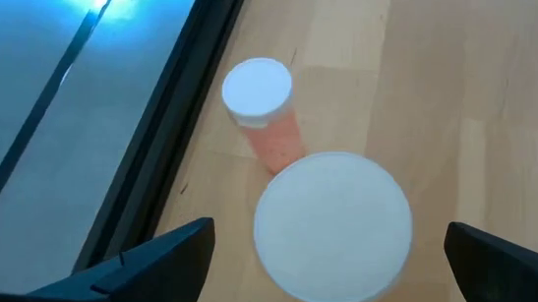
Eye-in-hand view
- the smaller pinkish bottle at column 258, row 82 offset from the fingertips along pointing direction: 1.0 inches
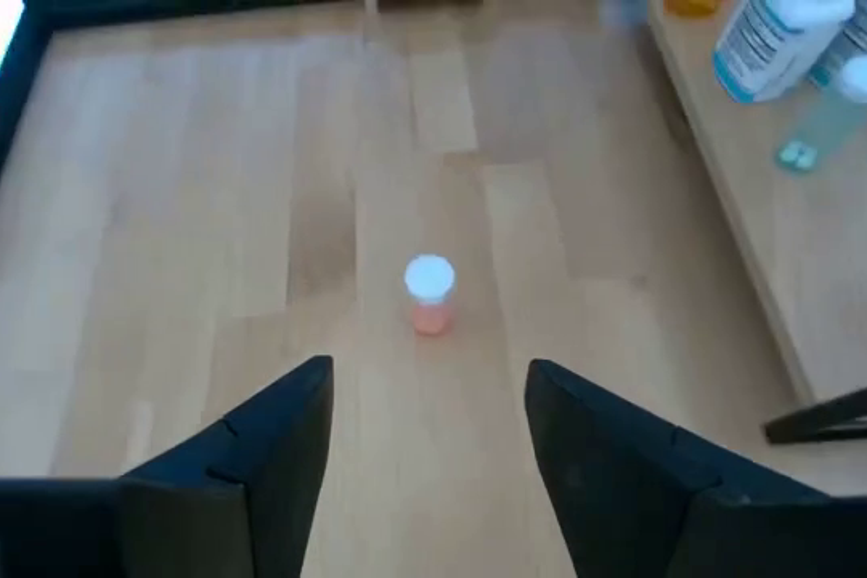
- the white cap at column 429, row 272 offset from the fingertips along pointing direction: 6.6 inches
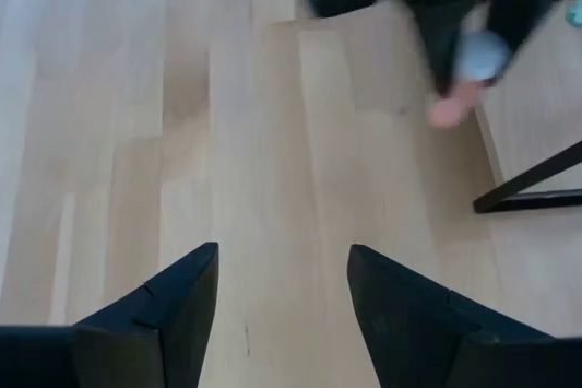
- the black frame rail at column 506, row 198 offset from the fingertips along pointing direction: 5.8 inches
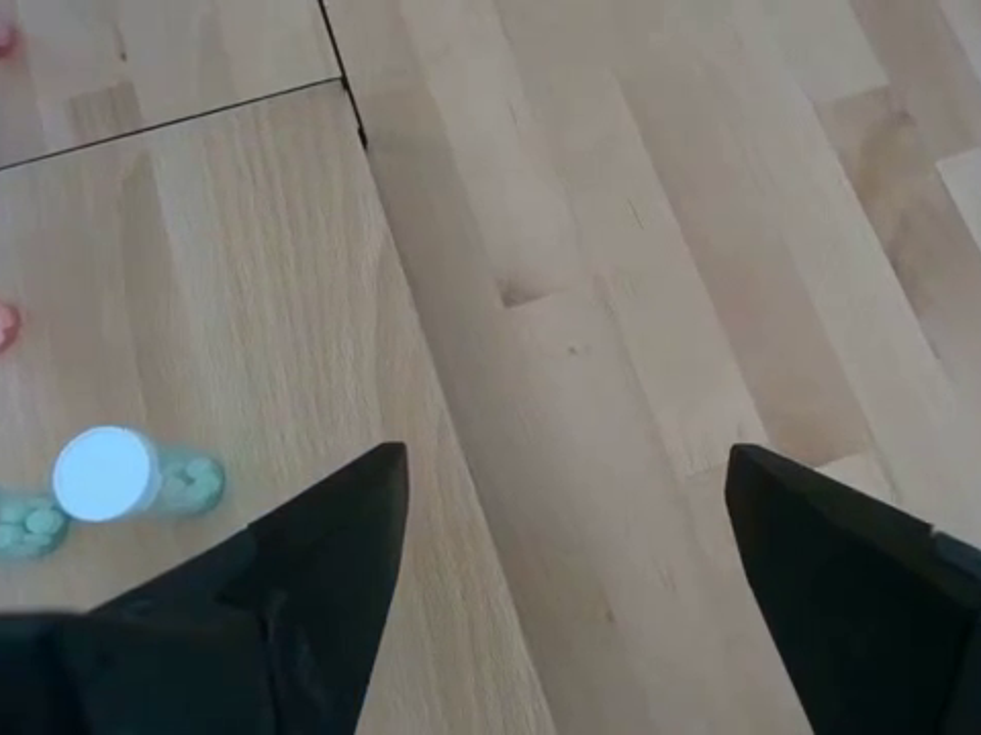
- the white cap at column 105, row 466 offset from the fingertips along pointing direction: 2.6 inches
